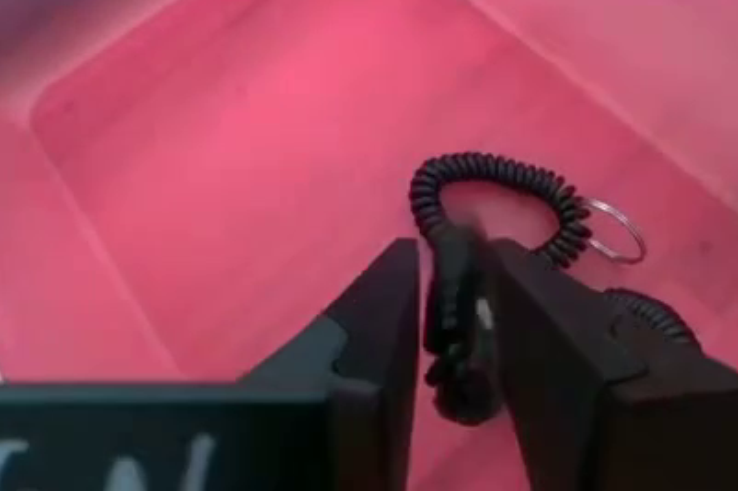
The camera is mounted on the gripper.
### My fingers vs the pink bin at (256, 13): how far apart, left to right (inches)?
3 inches to the left

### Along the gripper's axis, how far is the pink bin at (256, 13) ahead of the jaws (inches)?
6 inches

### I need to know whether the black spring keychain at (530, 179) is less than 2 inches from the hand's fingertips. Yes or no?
no

